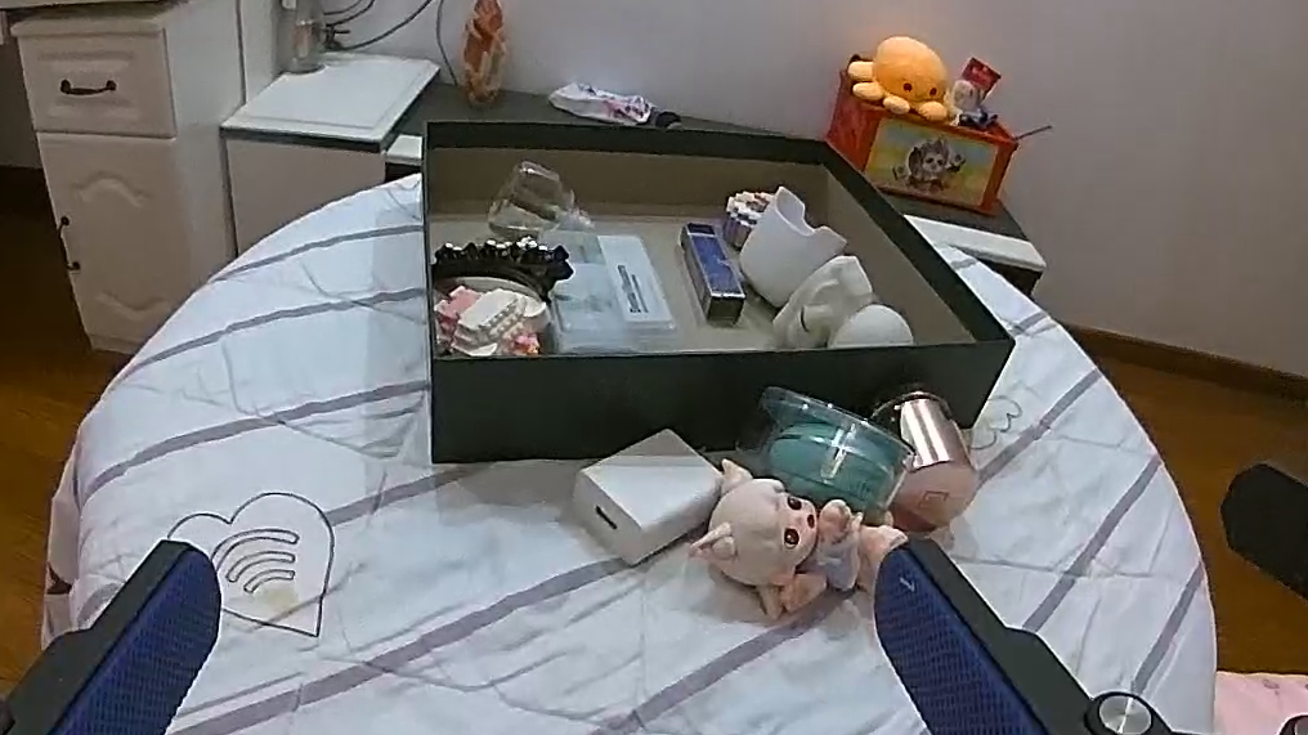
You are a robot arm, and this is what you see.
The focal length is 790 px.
<question>width of the white box at pixel (655, 491)? Roughly is fine.</question>
<answer>I'd say 5 cm.</answer>
<question>Looking at this photo, what's the depth of the pink doll at pixel (784, 548)? Roughly is fine.</question>
<answer>It's about 26 cm away.</answer>
<question>Compare the depth of the white box at pixel (655, 491) and the dark green box at pixel (640, 182). Which is farther?</question>
<answer>The dark green box, by depth.</answer>
